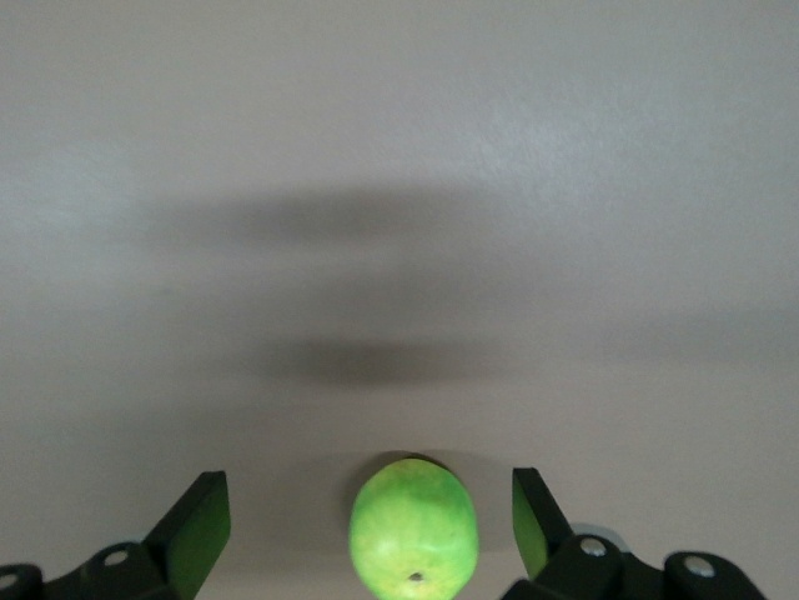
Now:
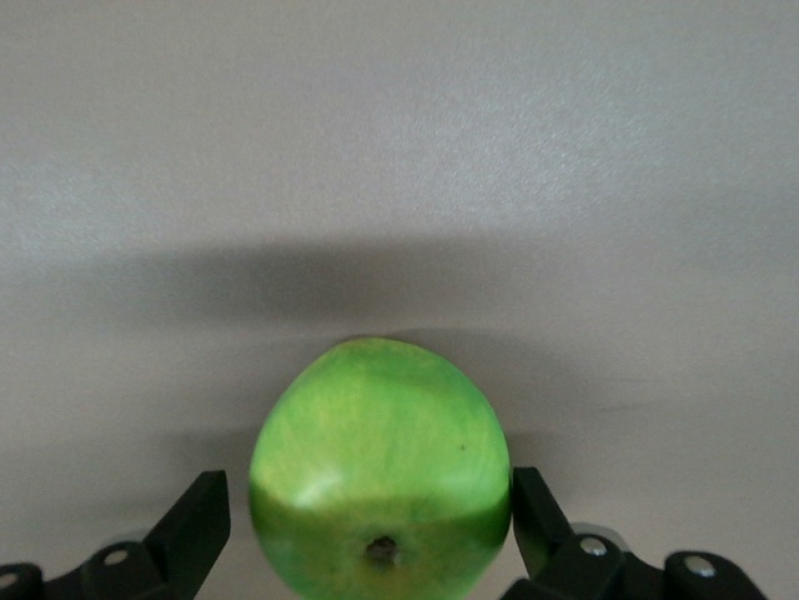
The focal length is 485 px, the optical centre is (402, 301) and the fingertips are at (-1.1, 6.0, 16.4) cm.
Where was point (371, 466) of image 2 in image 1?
[411, 542]
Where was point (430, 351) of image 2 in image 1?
[439, 467]
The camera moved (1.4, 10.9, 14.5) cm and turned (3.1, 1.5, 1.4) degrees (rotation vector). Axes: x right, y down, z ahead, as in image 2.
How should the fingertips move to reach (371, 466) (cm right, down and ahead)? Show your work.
In image 1: (411, 542)
Lens distortion: small
Corrected for the turn = (411, 542) rotated by (-3.1, -1.5, -1.4) degrees = (405, 575)
Parallax in y = 575 - 466 = 109 px
Pixels from centre = 575 - 301 = 274 px
Depth = (focal length * move down - pixels from centre * move ahead) / parallax = (485 * 10.9 - 274 * 14.5) / 109 = (5286.5 - 3973) / 109 = 1313.5 / 109 = 12.1 cm
Right of the camera = (x - centre x) * depth / focal length = (371 - 402) * 12.1 / 485 = -0.8 cm
Down from the camera = (y - centre y) * depth / focal length = (466 - 301) * 12.1 / 485 = 4.1 cm
Offset = (right, down, depth) - fingertips = (-0.8, 4.1, 12.1) - (-1.1, 6.0, 16.4) = (0.3, -1.9, -4.3) cm
Between the fingers? no
